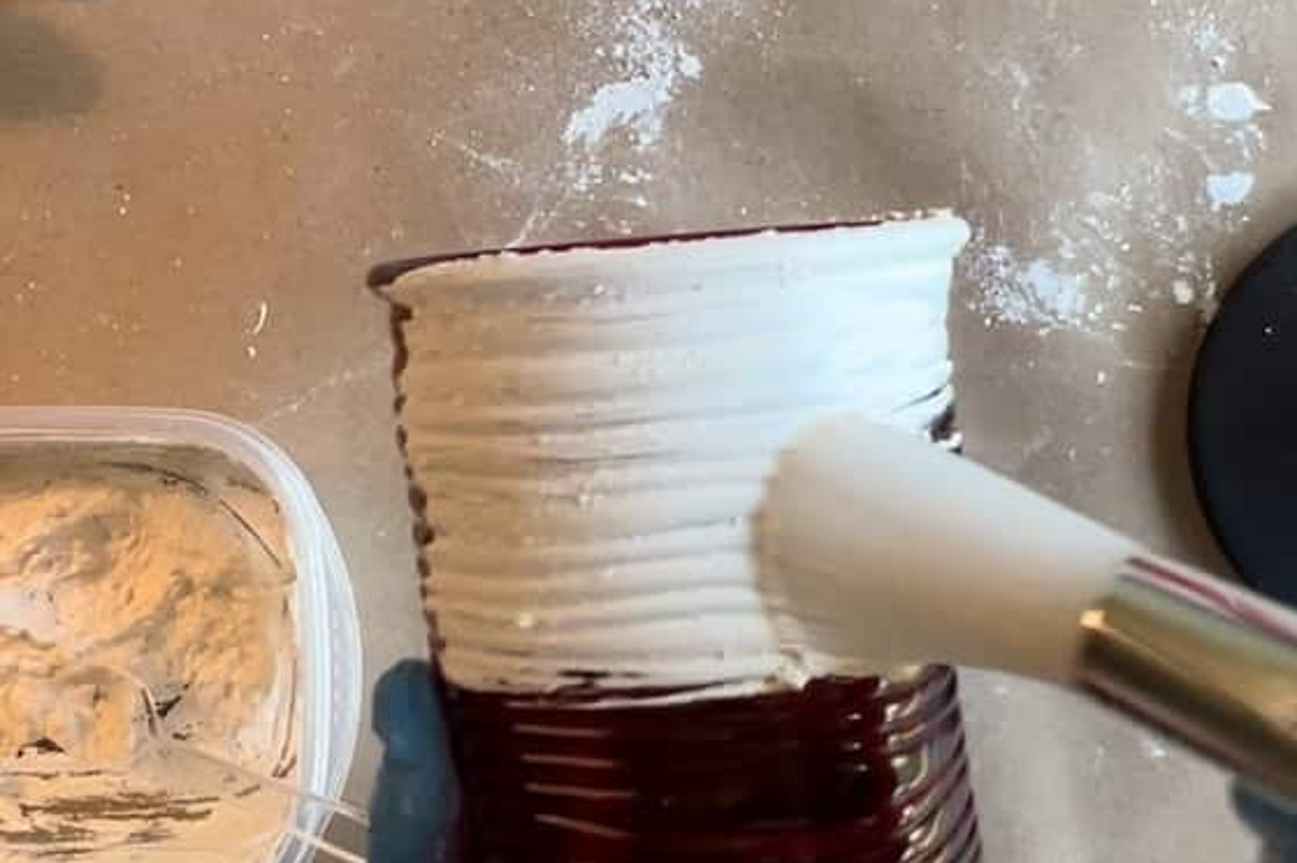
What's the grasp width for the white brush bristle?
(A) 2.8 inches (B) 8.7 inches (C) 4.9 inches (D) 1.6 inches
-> (D)
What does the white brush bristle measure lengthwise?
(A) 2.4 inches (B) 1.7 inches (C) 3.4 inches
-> (A)
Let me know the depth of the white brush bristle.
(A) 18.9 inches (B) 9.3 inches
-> (A)
